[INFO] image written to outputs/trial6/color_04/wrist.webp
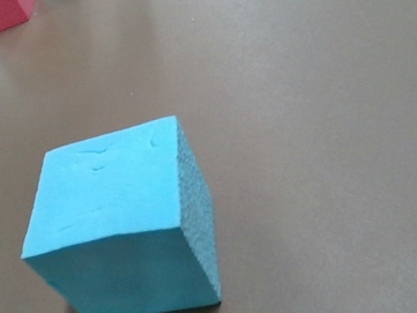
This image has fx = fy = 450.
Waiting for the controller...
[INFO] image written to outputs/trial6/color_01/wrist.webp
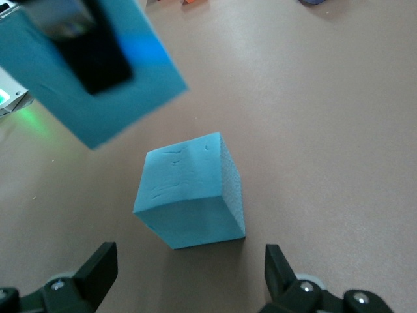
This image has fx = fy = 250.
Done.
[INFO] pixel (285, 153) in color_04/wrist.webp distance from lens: 239 mm
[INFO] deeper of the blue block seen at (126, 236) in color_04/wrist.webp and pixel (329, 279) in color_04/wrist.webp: pixel (329, 279) in color_04/wrist.webp
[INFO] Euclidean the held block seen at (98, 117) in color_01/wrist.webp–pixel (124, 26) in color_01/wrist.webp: 56 mm
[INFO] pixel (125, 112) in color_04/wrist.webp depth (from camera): 300 mm
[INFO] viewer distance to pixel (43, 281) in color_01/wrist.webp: 231 mm
